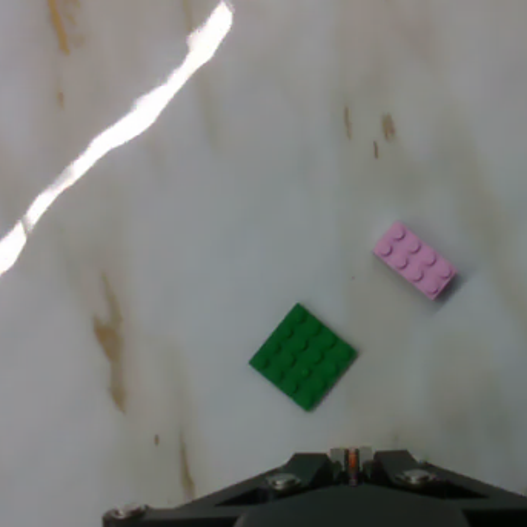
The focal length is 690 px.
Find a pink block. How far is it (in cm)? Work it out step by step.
Pixel: (404, 252)
Opposite edges: (385, 235), (445, 285)
Size in pixels = sqrt((445 - 385)^2 + (285 - 235)^2) = 78 px
True size: about 3.1 cm
Depth = focal length * true size / size in pixels = 690 * 3.1 / 78 = 27.4 cm
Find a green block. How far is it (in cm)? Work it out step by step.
Pixel: (301, 358)
Opposite edges: (272, 332), (334, 383)
Size in pixels = sqrt((334 - 272)^2 + (383 - 332)^2) = 80 px
True size: about 3.2 cm
Depth = focal length * true size / size in pixels = 690 * 3.2 / 80 = 27.6 cm
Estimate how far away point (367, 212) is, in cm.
28.5
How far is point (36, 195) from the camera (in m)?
0.290
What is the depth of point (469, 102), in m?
0.285
